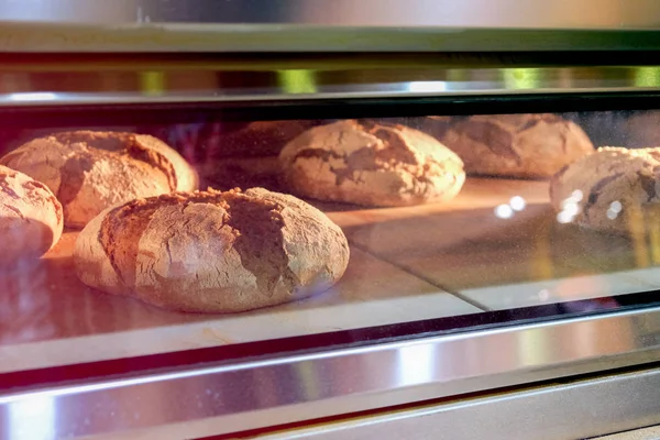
At what distance from the camera does the round bread loaf at x=212, y=250 appear? A rough figure will do.
about 938 mm

What's the end-to-end length of the round bread loaf at x=212, y=250? A rough figure will do.
about 240 mm

